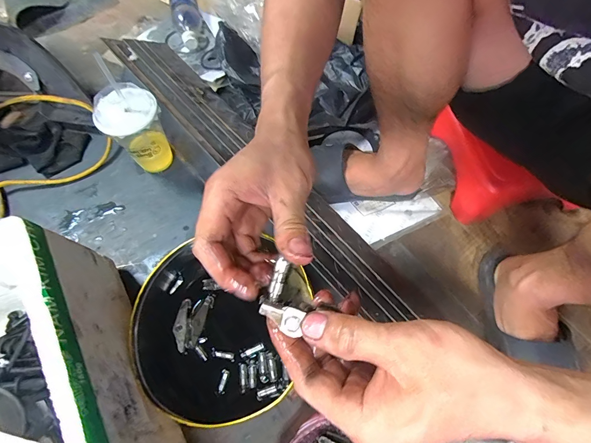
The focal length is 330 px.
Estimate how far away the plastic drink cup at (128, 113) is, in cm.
53.6
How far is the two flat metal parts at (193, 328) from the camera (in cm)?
45.6
